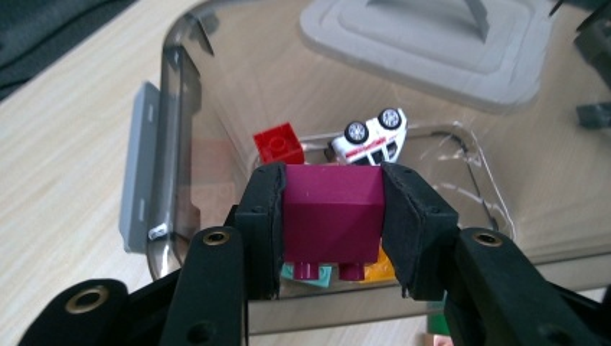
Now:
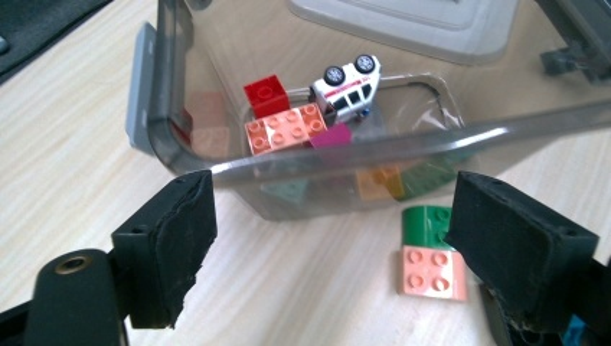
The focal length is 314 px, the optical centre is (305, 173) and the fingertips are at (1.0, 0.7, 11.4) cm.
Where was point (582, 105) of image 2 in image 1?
out of view
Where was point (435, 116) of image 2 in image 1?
[462, 171]
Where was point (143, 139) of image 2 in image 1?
[138, 243]
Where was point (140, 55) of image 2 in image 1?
[138, 123]
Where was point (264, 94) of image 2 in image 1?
[276, 146]
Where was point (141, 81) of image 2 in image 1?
[140, 159]
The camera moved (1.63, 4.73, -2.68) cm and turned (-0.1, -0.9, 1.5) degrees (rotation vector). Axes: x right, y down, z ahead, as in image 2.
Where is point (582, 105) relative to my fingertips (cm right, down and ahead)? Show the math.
Same point in image 1: out of view, so can't triangulate
Estimated depth: about 13.2 cm
Right of the camera: about 11.8 cm
Down from the camera: about -2.9 cm
Offset = (right, down, depth) - fingertips = (11.8, -2.9, 13.2) - (1.0, 0.7, 11.4) = (10.8, -3.6, 1.8) cm
Between the fingers? no
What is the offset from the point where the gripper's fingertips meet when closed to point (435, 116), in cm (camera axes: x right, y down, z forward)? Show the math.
Same point in image 1: (462, 171)
Lens distortion: small
Corrected for the turn = (462, 171) rotated by (0.1, 0.9, -1.5) degrees = (468, 166)
Parallax in y = 166 - 116 = 50 px
Pixels from centre = 166 - 173 = -7 px
Depth = (focal length * move down - pixels from centre * move ahead) / parallax = (314 * 4.73 - (-7) * (-2.68)) / 50 = (1485.22 - 18.76) / 50 = 1466.46 / 50 = 29.3 cm
Right of the camera = (x - centre x) * depth / focal length = (435 - 305) * 29.3 / 314 = 12.1 cm
Down from the camera = (y - centre y) * depth / focal length = (116 - 173) * 29.3 / 314 = -5.3 cm
Offset = (right, down, depth) - fingertips = (12.1, -5.3, 29.3) - (1.0, 0.7, 11.4) = (11.1, -6.0, 17.9) cm
Between the fingers? no
